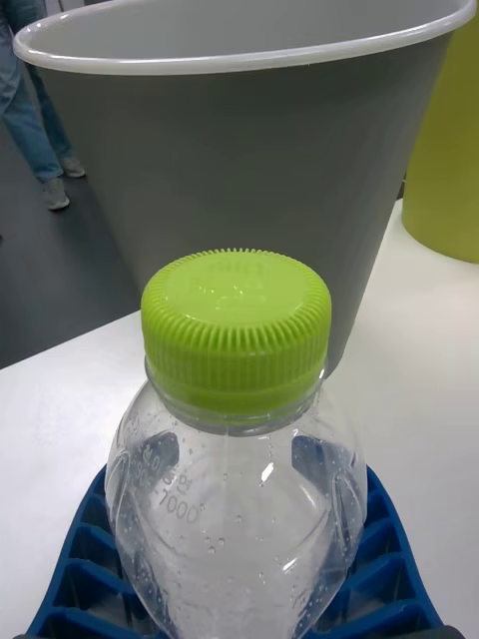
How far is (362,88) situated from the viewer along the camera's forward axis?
0.13 meters

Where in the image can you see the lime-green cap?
(237, 327)

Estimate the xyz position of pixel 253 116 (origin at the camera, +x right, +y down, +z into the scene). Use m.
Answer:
(0.005, -0.069, 0.132)

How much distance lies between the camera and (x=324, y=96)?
0.428ft

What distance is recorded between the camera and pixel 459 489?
9.63 inches

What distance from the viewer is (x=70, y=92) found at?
144mm

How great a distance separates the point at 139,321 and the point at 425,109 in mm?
284

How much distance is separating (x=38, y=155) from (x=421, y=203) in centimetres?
197.9

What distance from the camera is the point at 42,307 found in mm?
1508

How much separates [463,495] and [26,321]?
5.029 feet

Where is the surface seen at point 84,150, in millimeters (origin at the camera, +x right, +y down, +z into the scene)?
(-69, -77, 174)

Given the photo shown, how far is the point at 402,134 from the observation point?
16.8 cm

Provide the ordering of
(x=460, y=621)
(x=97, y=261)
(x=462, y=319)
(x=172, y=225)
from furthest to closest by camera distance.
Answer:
(x=97, y=261)
(x=462, y=319)
(x=460, y=621)
(x=172, y=225)

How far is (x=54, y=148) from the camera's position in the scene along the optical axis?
2.14 meters

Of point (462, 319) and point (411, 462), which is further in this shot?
point (462, 319)

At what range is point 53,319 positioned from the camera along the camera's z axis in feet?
4.79

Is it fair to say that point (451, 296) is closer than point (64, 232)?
Yes

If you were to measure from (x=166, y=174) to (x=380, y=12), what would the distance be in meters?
0.18
